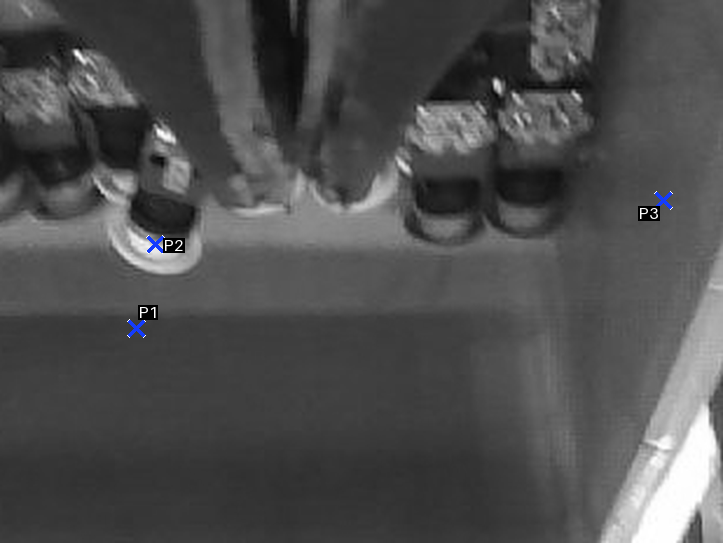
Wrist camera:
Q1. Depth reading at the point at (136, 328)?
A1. Roughly 56.9 centimeters from the viewpoint.

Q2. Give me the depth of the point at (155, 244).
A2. The camera is 46.6 centimeters from the point at (155, 244).

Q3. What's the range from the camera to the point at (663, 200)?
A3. About 38.1 centimeters from the camera.

